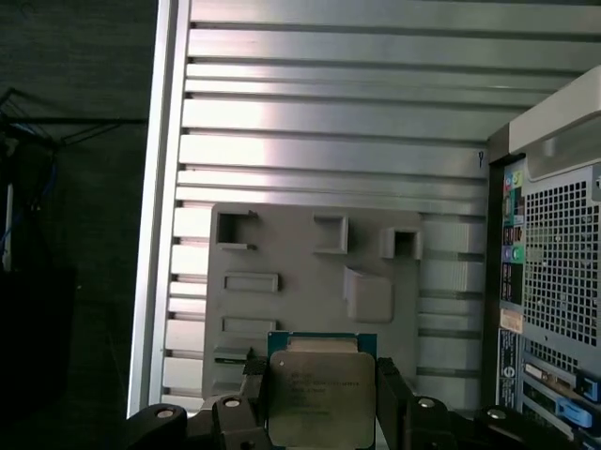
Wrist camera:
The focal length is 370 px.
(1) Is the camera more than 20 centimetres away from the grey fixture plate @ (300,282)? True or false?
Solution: True.
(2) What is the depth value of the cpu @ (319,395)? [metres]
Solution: About 0.149 metres.
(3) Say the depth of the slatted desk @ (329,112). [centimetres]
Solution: About 39.9 centimetres.
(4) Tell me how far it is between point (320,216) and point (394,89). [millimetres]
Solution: About 167 millimetres.
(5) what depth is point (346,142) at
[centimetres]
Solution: About 39.7 centimetres.
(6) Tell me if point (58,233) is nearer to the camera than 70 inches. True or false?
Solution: True.
